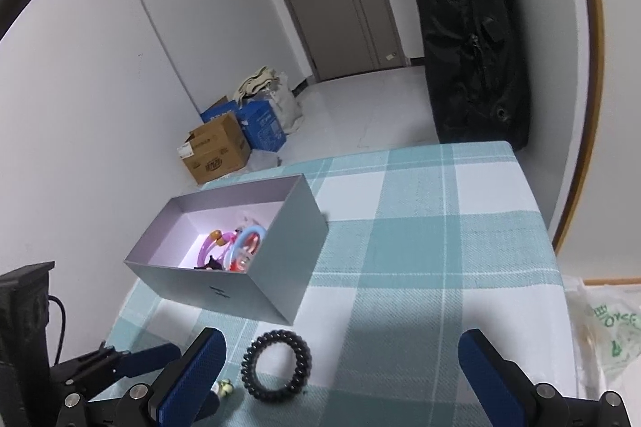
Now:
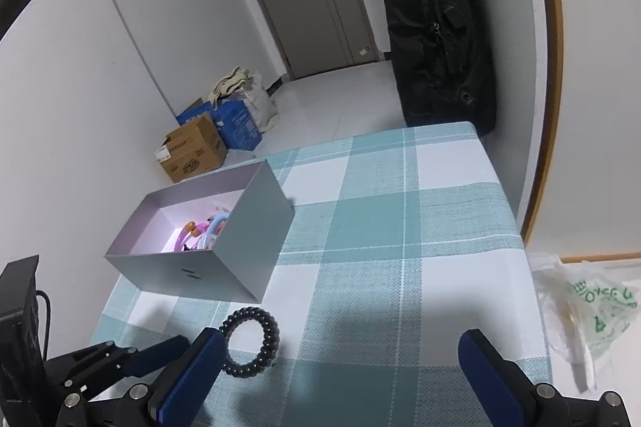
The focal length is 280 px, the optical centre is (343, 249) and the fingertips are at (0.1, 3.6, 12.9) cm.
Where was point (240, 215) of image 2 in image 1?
[276, 233]
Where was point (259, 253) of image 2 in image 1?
[291, 272]
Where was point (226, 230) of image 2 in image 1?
[260, 250]
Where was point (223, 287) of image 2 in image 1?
[253, 306]
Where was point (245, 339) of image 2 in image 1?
[276, 364]
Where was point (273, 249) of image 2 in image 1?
[306, 267]
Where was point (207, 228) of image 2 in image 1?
[235, 240]
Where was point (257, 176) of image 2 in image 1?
[294, 191]
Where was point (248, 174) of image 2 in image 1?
[284, 188]
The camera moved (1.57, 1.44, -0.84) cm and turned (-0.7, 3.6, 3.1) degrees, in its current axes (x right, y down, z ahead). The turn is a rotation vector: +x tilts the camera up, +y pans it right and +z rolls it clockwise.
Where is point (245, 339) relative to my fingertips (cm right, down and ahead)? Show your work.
In image 1: (276, 364)
Lens distortion: small
Corrected for the turn = (276, 364) rotated by (0.7, -3.6, -3.1) degrees = (264, 366)
Shift in y = 366 - 339 = 27 px
Pixels from centre = 366 - 249 = 117 px
Depth = (focal length * move down - pixels from centre * move ahead) / shift = (280 * 1.44 - 117 * (-0.84)) / 27 = (403.2 - (-98.28)) / 27 = 501.48 / 27 = 18.6 cm
Right of the camera ~ -7.1 cm
Down from the camera ~ 6.5 cm
From the fingertips = (right, down, depth) - fingertips = (-7.1, 6.5, 18.6) - (0.1, 3.6, 12.9) = (-7.2, 2.9, 5.7) cm
Would closing now pinch that exact spot? no
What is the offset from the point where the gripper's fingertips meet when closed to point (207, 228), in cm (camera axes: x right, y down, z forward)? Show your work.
In image 1: (235, 240)
Lens distortion: too large to triangulate
Depth ~ 24.3 cm
Right of the camera ~ -12.9 cm
Down from the camera ~ -2.0 cm
From the fingertips = (right, down, depth) - fingertips = (-12.9, -2.0, 24.3) - (0.1, 3.6, 12.9) = (-13.0, -5.6, 11.4) cm
Would closing now pinch that exact spot? no
